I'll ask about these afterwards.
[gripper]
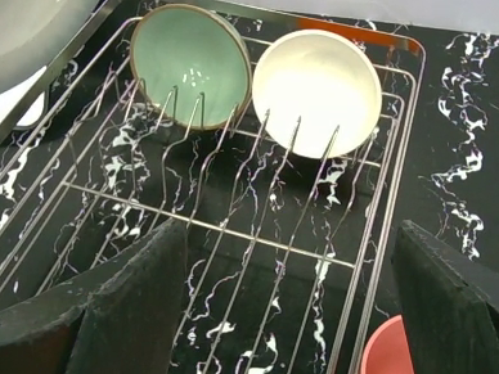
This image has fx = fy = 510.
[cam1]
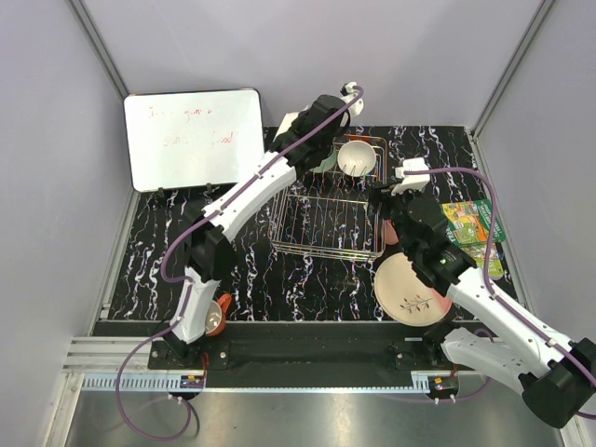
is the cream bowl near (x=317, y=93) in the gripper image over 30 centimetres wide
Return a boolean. false
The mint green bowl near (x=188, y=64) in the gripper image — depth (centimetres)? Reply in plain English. The distance between the camera and the mint green bowl near (x=188, y=64) in the gripper image comes out to 48.5 centimetres.
